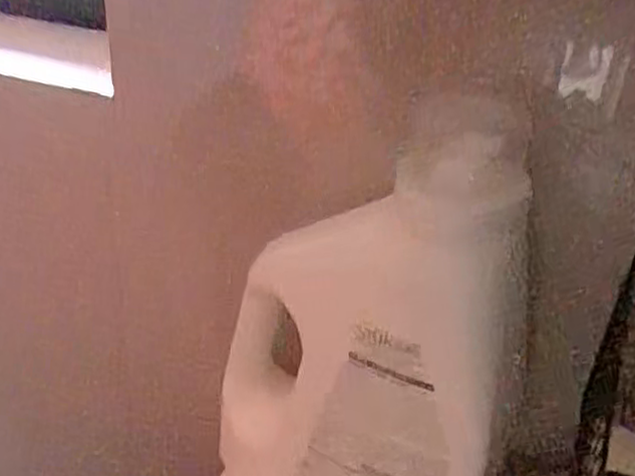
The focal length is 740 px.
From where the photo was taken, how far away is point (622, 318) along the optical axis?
428mm

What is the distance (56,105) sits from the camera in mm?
538

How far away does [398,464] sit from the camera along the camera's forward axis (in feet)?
1.37

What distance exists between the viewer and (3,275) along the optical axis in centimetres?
69.2

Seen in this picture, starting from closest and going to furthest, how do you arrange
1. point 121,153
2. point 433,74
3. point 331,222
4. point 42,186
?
point 433,74, point 331,222, point 121,153, point 42,186

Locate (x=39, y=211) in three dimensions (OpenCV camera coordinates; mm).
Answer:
(-246, -23, 640)

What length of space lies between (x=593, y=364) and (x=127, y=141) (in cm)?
34.6

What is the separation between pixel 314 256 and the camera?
426 millimetres

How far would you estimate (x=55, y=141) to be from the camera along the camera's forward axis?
0.57 m

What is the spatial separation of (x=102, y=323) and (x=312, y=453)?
0.35 metres

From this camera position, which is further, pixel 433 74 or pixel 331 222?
pixel 331 222

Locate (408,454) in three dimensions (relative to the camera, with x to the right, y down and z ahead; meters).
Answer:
(0.049, 0.119, 0.412)

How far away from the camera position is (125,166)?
1.888ft

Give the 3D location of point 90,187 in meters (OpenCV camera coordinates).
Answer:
(-0.187, -0.041, 0.600)

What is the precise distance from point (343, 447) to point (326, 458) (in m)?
0.01

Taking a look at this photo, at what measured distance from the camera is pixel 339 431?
1.425 feet

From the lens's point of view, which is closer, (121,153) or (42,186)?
(121,153)

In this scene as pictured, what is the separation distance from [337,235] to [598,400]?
0.18 metres

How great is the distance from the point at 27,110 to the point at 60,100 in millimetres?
42

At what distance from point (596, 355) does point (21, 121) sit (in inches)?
17.35

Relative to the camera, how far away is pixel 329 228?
41.5 cm

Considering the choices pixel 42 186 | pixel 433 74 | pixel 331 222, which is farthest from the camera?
pixel 42 186
